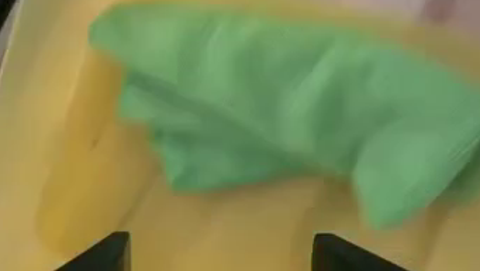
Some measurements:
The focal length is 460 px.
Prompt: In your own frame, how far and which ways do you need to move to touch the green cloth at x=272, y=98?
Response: Right by 35 mm; up by 12 mm; forward by 134 mm

